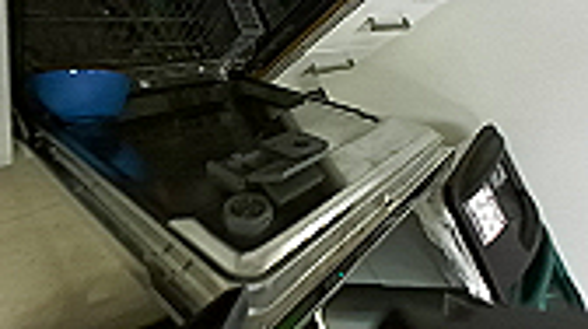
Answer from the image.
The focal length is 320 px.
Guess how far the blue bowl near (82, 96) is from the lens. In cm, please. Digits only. 58.9
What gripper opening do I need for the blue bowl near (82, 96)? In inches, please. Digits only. 3.5
